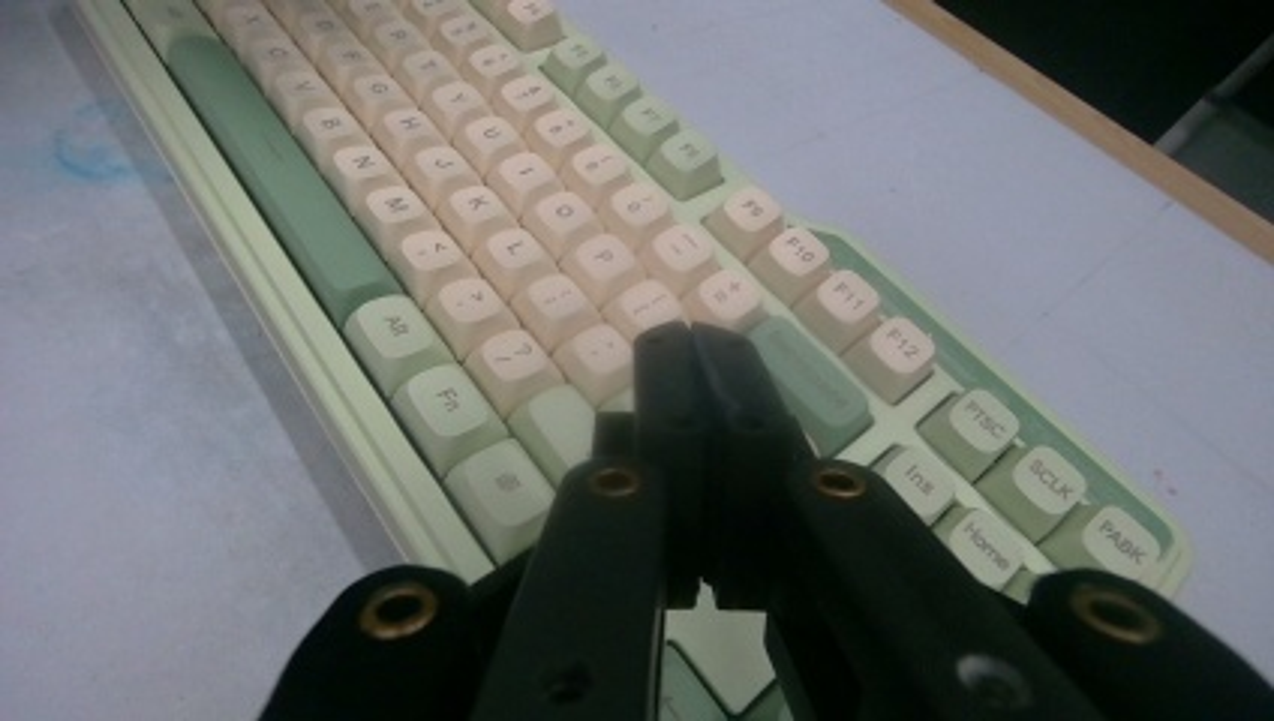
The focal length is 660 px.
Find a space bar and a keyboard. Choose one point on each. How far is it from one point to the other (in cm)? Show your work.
Space bar: at (320, 235), depth: about 16.2 cm
Keyboard: at (476, 211), depth: about 17.5 cm
Offset in the image plane: about 3.7 cm
Depth offset = 17.5 - 16.2 = 1.3 cm
Straight-line distance = sqrt(offset in the image plane^2 + depth offset^2) = sqrt(3.7^2 + 1.3^2) = 3.9 cm
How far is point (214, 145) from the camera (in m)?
0.184
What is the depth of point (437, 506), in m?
0.136
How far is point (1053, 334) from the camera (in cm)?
24.6
